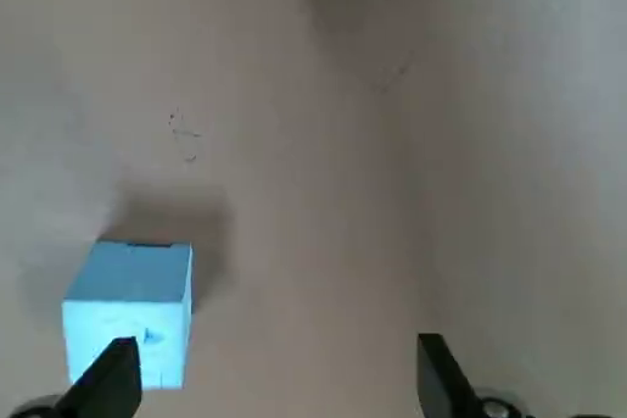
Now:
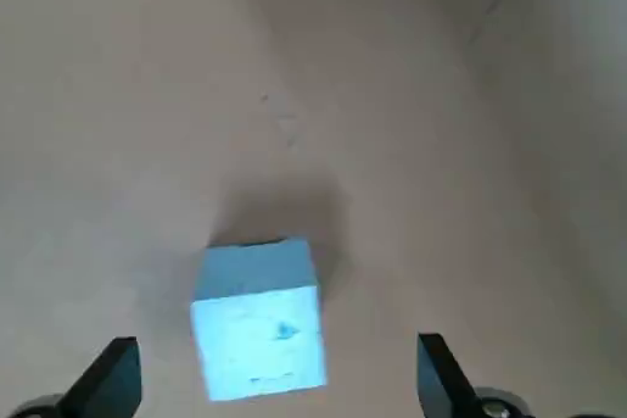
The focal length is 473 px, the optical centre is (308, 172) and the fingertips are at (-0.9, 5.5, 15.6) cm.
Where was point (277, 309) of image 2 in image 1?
[146, 318]
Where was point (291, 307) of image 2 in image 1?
[159, 318]
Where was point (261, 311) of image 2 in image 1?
[130, 317]
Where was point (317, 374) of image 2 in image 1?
[175, 378]
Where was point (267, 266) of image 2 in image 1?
[146, 272]
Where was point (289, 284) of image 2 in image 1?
[160, 297]
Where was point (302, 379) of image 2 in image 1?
[161, 381]
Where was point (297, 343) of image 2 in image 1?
[161, 348]
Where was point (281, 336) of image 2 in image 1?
[147, 341]
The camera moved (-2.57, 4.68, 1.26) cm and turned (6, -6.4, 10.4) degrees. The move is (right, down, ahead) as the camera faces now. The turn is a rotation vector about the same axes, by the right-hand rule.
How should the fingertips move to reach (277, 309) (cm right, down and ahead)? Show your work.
In image 1: (146, 318)
Lens distortion: small
Without the rotation = (146, 318) rotated by (-6, 6.4, -10.4) degrees = (231, 392)
Disparity in y = 392 - 309 = 83 px
Pixels from centre = 392 - 172 = 220 px
Depth = (focal length · move down - pixels from centre · move ahead) / disparity = (473 · 4.68 - 220 · 1.26) / 83 = (2213.64 - 277.2) / 83 = 1936.44 / 83 = 23.3 cm
Right of the camera = (x - centre x) · depth / focal length = (277 - 308) · 23.3 / 473 = -1.5 cm
Down from the camera = (y - centre y) · depth / focal length = (309 - 172) · 23.3 / 473 = 6.7 cm
From the fingertips = (right, down, depth) - fingertips = (-1.5, 6.7, 23.3) - (-0.9, 5.5, 15.6) = (-0.6, 1.2, 7.7) cm
Would closing now pinch that exact spot? no
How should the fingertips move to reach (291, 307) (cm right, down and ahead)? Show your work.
In image 1: (159, 318)
Lens distortion: small
Without the rotation = (159, 318) rotated by (-6, 6.4, -10.4) degrees = (244, 390)
Disparity in y = 390 - 307 = 83 px
Pixels from centre = 390 - 172 = 218 px
Depth = (focal length · move down - pixels from centre · move ahead) / disparity = (473 · 4.68 - 218 · 1.26) / 83 = (2213.64 - 274.68) / 83 = 1938.96 / 83 = 23.4 cm
Right of the camera = (x - centre x) · depth / focal length = (291 - 308) · 23.4 / 473 = -0.8 cm
Down from the camera = (y - centre y) · depth / focal length = (307 - 172) · 23.4 / 473 = 6.7 cm
From the fingertips = (right, down, depth) - fingertips = (-0.8, 6.7, 23.4) - (-0.9, 5.5, 15.6) = (0.1, 1.2, 7.8) cm
Would closing now pinch that exact spot? no
